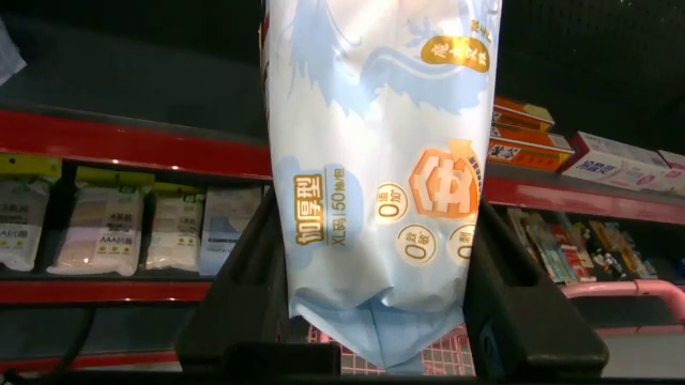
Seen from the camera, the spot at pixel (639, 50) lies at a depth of 26 in.
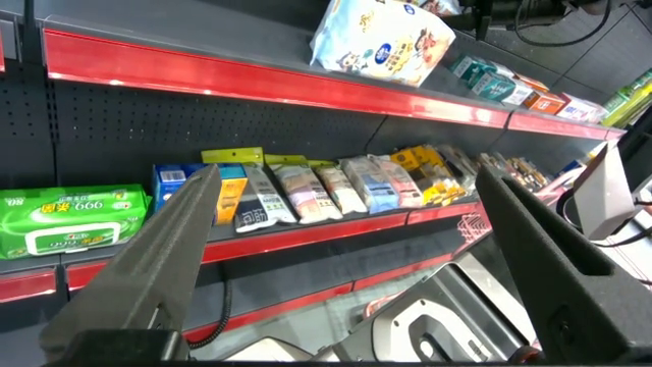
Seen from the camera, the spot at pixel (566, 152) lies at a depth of 80 in.
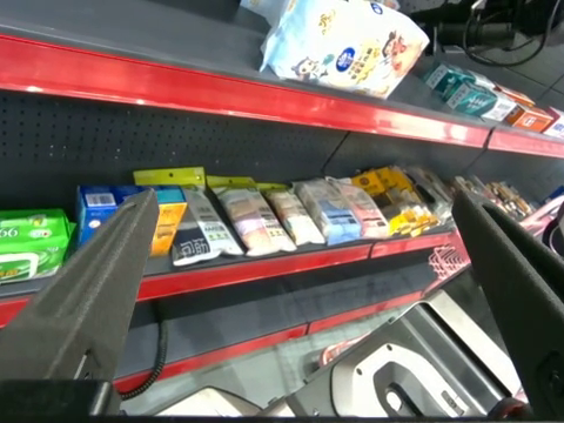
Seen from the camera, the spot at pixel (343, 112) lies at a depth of 21 in.
